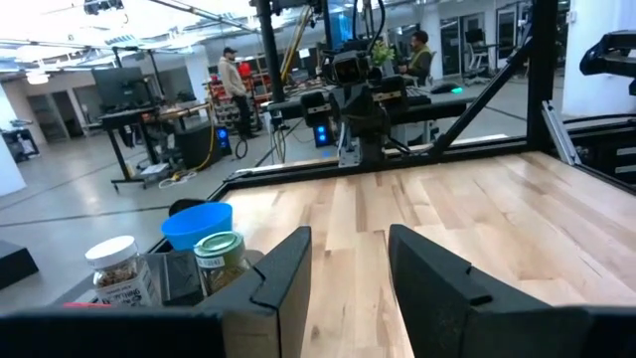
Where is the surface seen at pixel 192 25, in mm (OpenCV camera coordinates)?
(-1938, -2363, 4815)

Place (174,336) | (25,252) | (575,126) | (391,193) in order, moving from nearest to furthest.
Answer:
(174,336), (391,193), (575,126), (25,252)

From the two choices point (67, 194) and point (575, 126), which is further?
point (67, 194)

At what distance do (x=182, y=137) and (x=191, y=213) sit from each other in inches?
173.18

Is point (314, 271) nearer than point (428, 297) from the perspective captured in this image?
No

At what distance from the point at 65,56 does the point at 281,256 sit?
21.522ft

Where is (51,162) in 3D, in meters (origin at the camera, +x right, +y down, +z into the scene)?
(-4.727, -0.346, 5.582)

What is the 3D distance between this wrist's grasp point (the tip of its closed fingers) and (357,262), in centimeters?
33.0

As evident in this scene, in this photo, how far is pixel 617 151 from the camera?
685mm

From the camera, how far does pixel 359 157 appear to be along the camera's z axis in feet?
2.56

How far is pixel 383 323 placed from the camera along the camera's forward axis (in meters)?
0.32

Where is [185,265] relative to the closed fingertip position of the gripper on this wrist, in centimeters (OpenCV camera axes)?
(-13.0, 5.4, 17.3)

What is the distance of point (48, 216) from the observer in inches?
152.13

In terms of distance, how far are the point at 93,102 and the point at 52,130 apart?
86.3cm

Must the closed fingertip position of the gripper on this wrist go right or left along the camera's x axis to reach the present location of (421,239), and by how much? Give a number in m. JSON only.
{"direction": "right", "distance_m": 0.019}

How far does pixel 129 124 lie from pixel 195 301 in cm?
467.1

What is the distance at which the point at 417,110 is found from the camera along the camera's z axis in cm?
116.7

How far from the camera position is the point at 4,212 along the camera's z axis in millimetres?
4302

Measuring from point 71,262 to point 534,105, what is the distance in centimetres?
326.6

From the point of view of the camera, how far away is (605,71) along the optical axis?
702 mm

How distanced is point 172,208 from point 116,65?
18.277 ft

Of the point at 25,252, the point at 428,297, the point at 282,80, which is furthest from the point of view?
the point at 25,252

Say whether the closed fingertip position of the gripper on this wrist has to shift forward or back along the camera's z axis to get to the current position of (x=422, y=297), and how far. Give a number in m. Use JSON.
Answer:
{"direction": "back", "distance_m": 0.031}

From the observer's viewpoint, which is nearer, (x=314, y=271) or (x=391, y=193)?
(x=314, y=271)

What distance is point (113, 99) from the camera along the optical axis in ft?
13.36

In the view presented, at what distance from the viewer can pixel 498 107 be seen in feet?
15.78

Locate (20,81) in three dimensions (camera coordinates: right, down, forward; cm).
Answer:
(-488.2, -164.4, 518.5)
